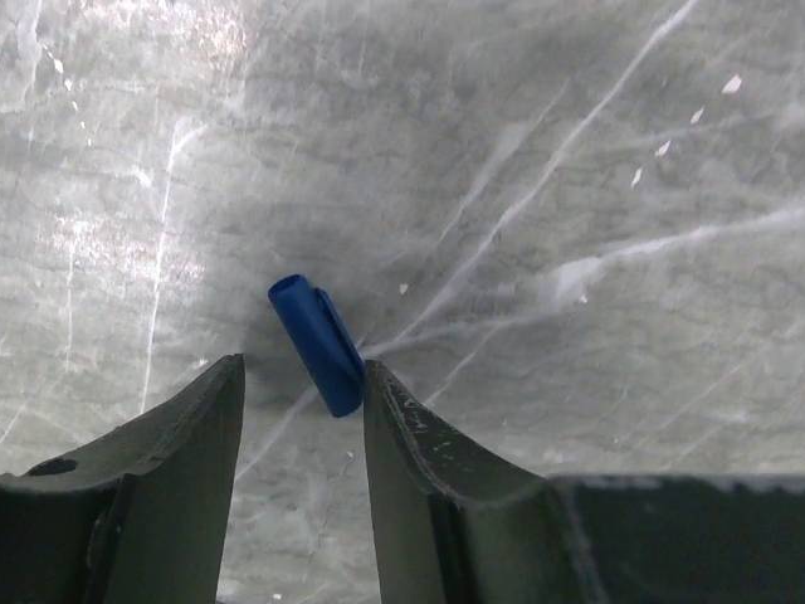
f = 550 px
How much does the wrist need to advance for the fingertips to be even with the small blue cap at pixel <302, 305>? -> about 1.0 cm
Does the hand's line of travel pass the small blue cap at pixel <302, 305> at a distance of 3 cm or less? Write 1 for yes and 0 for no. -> 1
